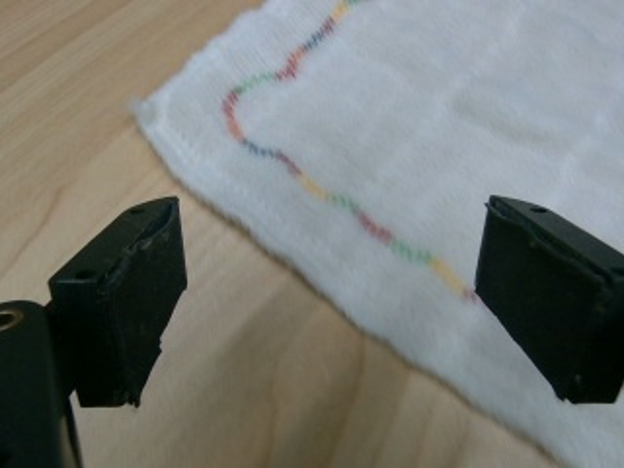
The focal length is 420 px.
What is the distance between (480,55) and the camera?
0.568 feet

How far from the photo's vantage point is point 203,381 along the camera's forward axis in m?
0.12

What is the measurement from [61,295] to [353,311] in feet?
0.27

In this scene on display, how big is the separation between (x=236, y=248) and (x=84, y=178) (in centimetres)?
6.2

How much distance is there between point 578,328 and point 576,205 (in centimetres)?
8.6

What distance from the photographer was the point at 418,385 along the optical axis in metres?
0.12

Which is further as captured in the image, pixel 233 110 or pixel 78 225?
pixel 233 110

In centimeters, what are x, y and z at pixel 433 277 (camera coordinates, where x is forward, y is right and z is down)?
(13.4, 3.8, 1.4)

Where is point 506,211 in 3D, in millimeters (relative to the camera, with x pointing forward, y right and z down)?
(94, 43, -5)

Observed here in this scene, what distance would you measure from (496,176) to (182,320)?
11.6 cm

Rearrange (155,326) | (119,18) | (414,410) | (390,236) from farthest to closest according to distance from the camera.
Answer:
(119,18)
(390,236)
(414,410)
(155,326)

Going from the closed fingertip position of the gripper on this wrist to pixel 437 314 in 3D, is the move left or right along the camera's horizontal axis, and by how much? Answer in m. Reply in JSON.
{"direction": "right", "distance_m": 0.035}

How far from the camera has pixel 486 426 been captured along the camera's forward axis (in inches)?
4.58

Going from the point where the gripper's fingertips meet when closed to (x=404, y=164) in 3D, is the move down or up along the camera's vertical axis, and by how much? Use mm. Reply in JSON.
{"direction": "up", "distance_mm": 20}

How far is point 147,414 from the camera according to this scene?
117mm

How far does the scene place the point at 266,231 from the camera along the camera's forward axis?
0.459 feet

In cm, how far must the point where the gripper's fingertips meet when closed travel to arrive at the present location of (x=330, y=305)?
3.5

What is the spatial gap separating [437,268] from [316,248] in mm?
39

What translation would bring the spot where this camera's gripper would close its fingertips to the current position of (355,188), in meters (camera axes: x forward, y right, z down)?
(0.039, 0.012, -0.011)

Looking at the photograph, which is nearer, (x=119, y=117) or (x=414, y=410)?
(x=414, y=410)

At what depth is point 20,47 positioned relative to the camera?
17.3 cm

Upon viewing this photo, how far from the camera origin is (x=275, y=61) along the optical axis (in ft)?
0.56

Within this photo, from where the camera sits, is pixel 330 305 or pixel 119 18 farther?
pixel 119 18

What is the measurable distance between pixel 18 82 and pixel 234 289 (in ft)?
0.41

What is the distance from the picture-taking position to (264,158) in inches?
5.97

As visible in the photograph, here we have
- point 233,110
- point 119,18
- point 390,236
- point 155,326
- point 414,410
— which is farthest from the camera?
point 119,18

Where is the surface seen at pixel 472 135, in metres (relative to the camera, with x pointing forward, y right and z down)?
(0.156, 0.059, -0.036)
